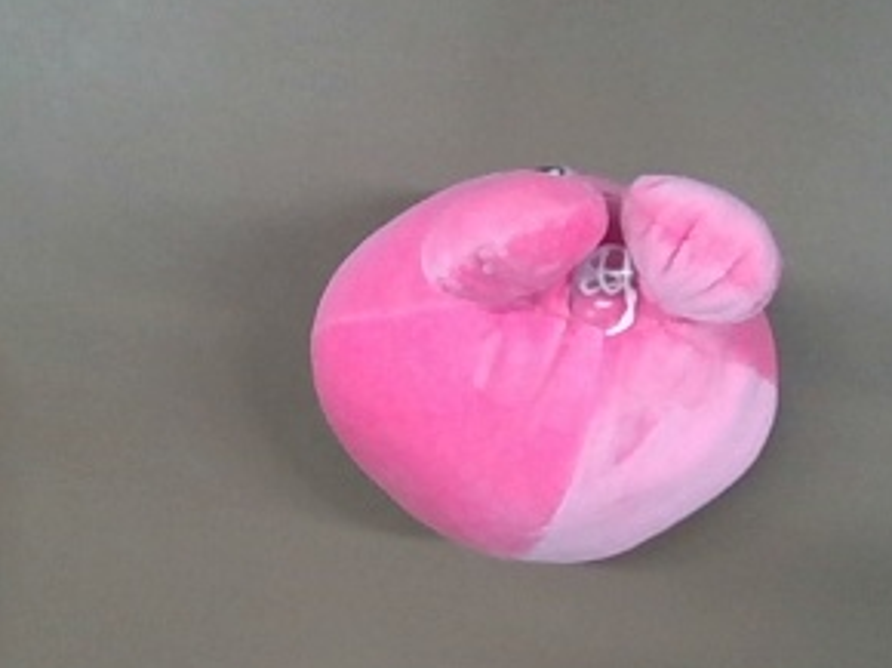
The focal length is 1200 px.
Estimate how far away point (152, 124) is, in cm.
54.4
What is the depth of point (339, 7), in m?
0.530
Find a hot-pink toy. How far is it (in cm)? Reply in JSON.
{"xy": [542, 352], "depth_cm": 40.3}
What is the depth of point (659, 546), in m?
0.563
